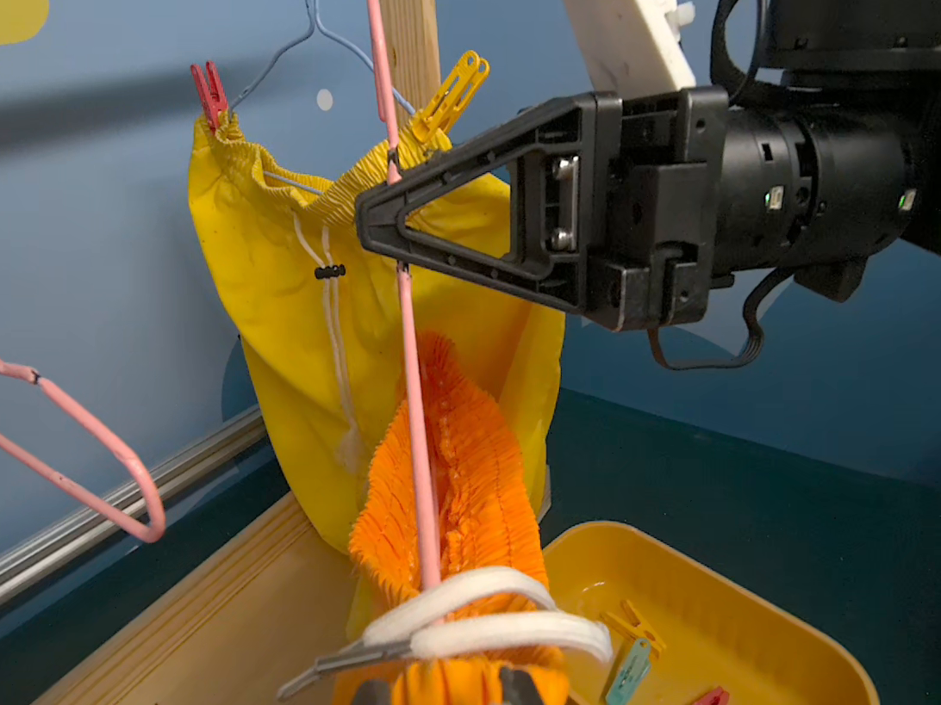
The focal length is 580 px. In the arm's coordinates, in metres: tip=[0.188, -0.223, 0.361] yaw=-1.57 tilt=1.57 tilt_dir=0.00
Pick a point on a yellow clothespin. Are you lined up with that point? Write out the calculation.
Yellow clothespin: at (438, 114)
Spot straight below the gripper: (442, 687)
Offset right in the image ≈ 0.003 m
Offset up in the image ≈ 0.312 m
Image right, in the arm's axes = (cos(yaw), sin(yaw)) = (cos(-1.57), sin(-1.57)) = (0.001, -1.000)
Image up, in the arm's axes = (-sin(yaw), cos(yaw)) = (1.000, 0.001)
Move = offset right × image right + offset up × image up = 0.003 × (0.001, -1.000) + 0.312 × (1.000, 0.001) = (0.312, -0.003) m
Goal = tip + move = (0.188, -0.223) + (0.312, -0.003) = (0.500, -0.226) m
Distance to move = √(0.312² + (-0.003)²) = 0.312 m
Lined up (within 0.02 m)? 0.312 ≥ 0.02, so no
